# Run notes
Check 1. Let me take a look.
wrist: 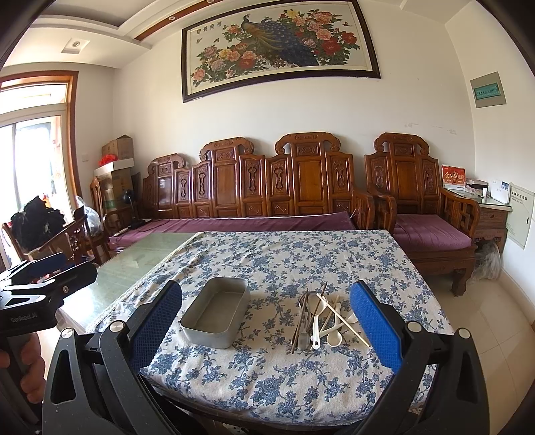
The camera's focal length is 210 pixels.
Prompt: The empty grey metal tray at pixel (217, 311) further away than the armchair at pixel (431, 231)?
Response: no

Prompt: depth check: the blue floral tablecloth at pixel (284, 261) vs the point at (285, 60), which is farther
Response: The point at (285, 60) is farther.

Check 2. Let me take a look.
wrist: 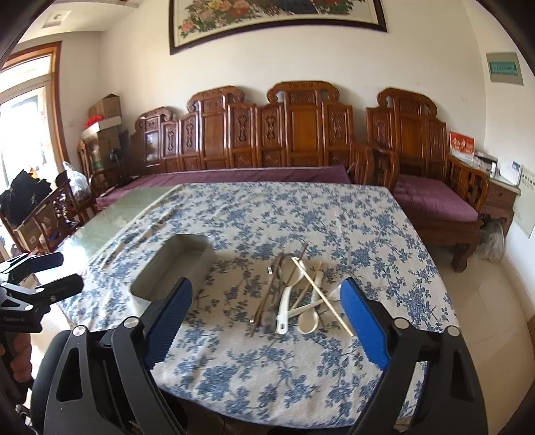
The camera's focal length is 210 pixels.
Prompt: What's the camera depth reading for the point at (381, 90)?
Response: I'd estimate 1.075 m.

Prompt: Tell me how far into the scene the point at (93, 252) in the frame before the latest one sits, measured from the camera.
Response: Its depth is about 1.189 m.

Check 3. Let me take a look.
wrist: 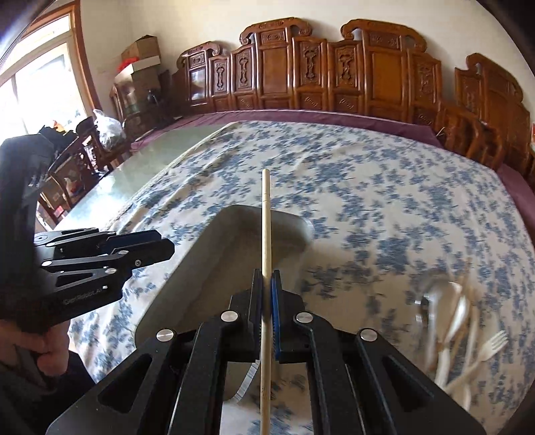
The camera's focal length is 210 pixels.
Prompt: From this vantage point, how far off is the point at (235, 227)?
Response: 0.278 m, roughly.

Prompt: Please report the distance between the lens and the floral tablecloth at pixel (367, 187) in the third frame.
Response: Depth: 0.332 m.

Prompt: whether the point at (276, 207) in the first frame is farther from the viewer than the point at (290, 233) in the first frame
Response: yes

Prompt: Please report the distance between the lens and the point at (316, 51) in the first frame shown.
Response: Looks like 1.219 m.

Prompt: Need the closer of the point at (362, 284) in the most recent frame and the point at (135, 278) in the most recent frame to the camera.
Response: I'd say the point at (362, 284) in the most recent frame.

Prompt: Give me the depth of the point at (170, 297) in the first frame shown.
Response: I'd estimate 0.099 m.

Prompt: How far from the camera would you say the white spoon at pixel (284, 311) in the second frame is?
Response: Depth: 0.305 m.

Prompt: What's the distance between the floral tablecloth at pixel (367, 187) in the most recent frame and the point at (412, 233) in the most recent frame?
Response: They're about 0.121 m apart.

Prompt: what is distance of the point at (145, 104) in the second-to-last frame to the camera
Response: 1.530 m.

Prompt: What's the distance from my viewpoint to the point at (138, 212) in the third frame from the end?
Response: The depth is 1.974 m.

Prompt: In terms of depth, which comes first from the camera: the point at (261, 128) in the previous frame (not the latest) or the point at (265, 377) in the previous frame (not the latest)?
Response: The point at (265, 377) in the previous frame (not the latest).

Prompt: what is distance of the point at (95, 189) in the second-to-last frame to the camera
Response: It's 1.390 m away.

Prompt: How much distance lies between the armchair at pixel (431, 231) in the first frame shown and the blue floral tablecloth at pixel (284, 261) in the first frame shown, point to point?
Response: That's roughly 0.969 m.

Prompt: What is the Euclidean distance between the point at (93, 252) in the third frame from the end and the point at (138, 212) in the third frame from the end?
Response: About 0.862 m.

